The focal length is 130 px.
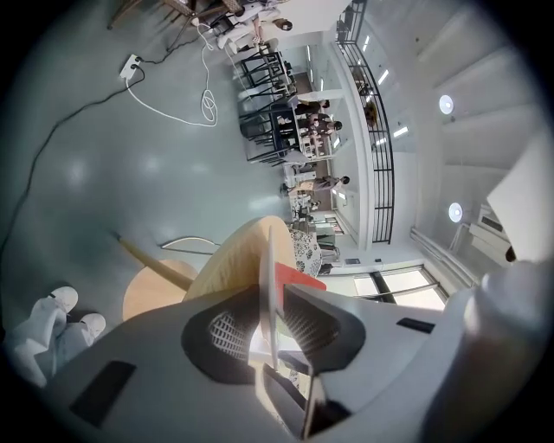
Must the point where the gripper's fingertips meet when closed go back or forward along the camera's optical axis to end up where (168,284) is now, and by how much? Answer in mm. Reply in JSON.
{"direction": "forward", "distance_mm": 258}

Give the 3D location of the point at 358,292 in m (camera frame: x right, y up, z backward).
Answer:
(2.162, -1.819, -2.769)

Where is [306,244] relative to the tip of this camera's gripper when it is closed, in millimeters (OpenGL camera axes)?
(177, -79, -615)

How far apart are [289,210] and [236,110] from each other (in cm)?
320.5

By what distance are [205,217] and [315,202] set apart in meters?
6.089

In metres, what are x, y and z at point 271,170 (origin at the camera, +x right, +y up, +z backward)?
(-0.064, 1.095, -2.679)

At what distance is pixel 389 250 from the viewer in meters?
3.289

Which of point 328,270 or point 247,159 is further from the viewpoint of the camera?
point 328,270

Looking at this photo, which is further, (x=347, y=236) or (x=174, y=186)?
(x=347, y=236)

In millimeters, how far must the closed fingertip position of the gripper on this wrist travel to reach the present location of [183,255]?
831

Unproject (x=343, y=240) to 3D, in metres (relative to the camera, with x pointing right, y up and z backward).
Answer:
(2.518, -0.693, -4.435)

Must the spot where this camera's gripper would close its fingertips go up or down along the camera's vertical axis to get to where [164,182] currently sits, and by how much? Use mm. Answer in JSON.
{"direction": "up", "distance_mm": 277}

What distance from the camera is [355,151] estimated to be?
3262mm

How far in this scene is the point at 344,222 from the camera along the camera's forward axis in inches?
205.49

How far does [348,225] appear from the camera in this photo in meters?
4.843

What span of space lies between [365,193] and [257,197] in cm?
339.8

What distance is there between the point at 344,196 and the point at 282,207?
3.126m

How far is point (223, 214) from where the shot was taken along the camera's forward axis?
113.8cm

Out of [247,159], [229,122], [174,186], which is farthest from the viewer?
[247,159]

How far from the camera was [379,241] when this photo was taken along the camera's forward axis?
12.382ft

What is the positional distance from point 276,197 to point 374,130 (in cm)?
385.7

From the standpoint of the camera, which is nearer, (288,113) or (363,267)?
(288,113)

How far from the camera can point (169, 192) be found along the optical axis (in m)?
0.637

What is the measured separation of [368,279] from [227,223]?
3890mm

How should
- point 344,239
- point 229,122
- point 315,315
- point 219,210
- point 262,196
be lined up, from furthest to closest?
point 344,239 > point 262,196 > point 229,122 > point 219,210 > point 315,315

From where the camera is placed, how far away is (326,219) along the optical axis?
5.914m

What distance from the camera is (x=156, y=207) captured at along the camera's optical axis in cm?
55.6
